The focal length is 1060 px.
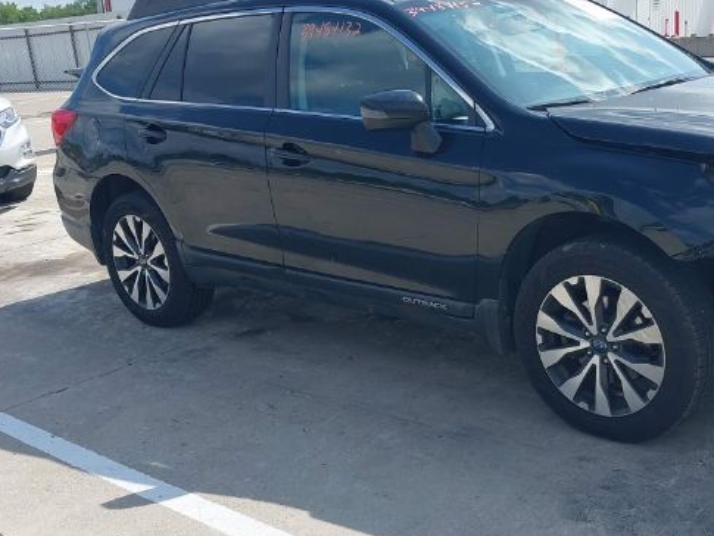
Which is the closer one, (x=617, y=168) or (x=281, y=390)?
(x=617, y=168)

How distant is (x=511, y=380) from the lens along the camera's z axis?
508cm

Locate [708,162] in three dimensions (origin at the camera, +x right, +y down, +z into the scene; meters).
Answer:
(1.28, -0.38, 3.82)

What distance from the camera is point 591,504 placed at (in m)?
3.80

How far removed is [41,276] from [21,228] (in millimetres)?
2213

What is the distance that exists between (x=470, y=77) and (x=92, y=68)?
3.05 m

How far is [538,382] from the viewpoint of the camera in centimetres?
442

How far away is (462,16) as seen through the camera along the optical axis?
16.2 ft

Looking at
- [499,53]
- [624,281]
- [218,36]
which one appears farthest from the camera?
[218,36]

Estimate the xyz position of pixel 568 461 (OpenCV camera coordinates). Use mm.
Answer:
(841, 768, 4153)

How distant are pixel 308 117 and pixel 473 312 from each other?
1.29 metres

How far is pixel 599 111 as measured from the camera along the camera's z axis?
4.30 meters

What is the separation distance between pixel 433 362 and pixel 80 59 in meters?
29.0

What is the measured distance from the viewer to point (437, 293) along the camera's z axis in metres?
4.74

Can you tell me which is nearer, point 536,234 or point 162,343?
point 536,234

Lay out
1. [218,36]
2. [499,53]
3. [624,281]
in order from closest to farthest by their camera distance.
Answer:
[624,281]
[499,53]
[218,36]

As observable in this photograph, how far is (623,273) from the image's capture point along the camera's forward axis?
13.1 feet

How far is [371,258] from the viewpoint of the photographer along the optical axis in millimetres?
4998

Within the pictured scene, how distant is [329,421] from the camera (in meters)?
4.82

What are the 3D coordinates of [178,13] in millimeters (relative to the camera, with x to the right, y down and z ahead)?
(-988, -1415, 6094)

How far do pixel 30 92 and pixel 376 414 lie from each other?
99.1 ft

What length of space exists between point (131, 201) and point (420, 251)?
2.26 m
